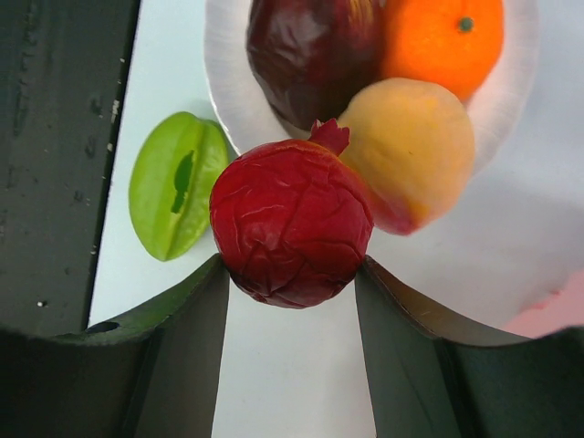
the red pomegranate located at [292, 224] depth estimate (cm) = 11.2
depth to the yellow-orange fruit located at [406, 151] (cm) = 16.1
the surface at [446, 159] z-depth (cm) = 16.2
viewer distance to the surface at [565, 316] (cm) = 30.6
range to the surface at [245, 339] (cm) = 28.3
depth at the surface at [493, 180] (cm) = 27.6
